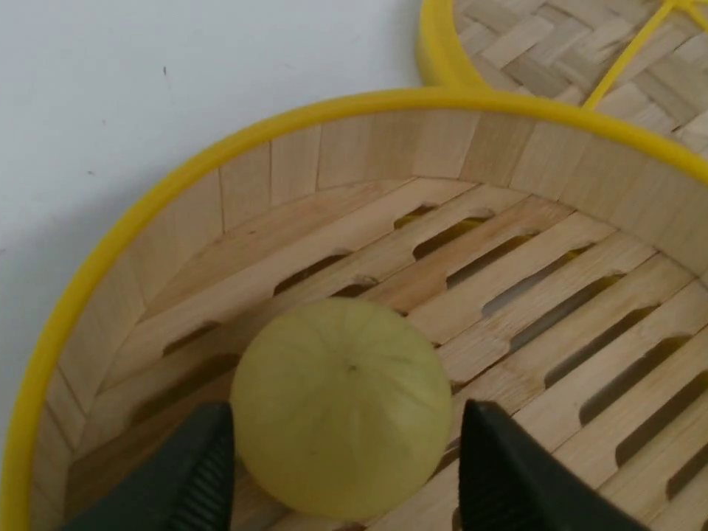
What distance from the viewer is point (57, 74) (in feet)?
0.95

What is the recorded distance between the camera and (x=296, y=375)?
15.6cm

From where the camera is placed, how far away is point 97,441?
167mm

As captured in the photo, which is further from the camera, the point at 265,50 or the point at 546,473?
the point at 265,50

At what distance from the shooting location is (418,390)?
0.16 m

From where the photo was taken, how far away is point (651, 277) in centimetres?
22.5

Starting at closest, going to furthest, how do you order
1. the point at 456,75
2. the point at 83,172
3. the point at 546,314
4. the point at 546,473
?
the point at 546,473 → the point at 546,314 → the point at 83,172 → the point at 456,75

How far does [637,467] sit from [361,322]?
8.6 centimetres

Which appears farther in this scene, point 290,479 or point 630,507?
point 630,507

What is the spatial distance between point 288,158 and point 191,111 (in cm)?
9.7

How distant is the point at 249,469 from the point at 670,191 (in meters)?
0.16

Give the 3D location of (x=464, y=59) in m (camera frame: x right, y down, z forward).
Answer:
(0.048, -0.089, 0.292)

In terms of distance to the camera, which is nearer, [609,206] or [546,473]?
[546,473]

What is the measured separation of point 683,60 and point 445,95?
0.14m

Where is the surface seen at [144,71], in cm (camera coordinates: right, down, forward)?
(-9.4, -8.7, 29.7)

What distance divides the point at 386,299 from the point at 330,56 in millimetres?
158

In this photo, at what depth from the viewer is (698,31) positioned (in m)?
0.30

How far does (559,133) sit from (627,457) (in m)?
0.10

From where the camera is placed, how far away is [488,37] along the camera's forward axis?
297 mm

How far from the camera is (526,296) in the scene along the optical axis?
8.31 inches

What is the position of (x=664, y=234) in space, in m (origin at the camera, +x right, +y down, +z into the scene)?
(0.104, -0.010, 0.230)

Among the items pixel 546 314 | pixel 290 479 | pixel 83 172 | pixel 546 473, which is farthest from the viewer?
pixel 83 172

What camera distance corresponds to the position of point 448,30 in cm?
30.2
